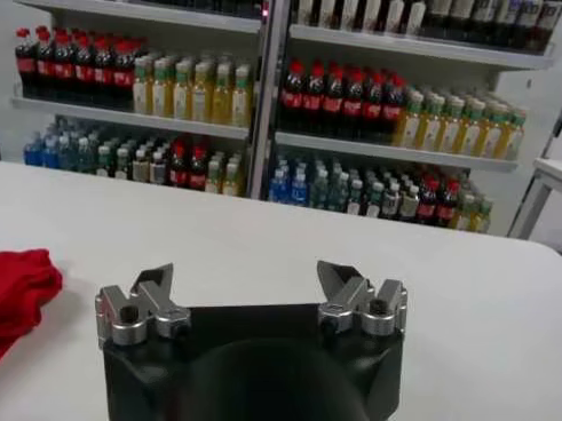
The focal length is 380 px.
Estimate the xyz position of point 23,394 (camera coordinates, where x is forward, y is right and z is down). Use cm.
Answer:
(26.4, -19.1, 13.6)

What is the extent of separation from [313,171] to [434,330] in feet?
3.855

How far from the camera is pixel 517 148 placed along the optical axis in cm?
142.9

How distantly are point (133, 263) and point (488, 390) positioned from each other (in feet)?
1.233

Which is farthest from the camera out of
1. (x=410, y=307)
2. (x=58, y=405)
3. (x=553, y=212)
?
(x=553, y=212)

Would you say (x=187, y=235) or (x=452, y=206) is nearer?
(x=187, y=235)

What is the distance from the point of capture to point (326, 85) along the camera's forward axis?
4.522ft

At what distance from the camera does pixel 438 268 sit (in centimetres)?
52.0

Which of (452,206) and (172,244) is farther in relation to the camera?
(452,206)

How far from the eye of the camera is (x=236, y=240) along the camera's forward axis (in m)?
0.505

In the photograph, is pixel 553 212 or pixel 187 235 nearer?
pixel 187 235

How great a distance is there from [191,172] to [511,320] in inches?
48.27

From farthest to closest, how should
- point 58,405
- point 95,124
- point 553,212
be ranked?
point 553,212, point 95,124, point 58,405

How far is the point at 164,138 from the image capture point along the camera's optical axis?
1.638 metres

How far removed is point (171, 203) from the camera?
0.574 meters

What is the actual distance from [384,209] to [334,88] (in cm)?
49.6

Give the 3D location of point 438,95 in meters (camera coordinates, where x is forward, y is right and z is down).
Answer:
(1.436, 0.577, -0.422)

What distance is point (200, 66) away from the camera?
52.84 inches

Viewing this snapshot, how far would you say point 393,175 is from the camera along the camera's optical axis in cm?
163.9

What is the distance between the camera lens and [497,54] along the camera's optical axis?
1.315 meters

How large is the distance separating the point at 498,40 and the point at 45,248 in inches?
59.56

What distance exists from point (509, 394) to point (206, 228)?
0.380 meters

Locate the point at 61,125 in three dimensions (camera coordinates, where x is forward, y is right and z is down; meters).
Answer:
(1.619, -0.979, -0.379)
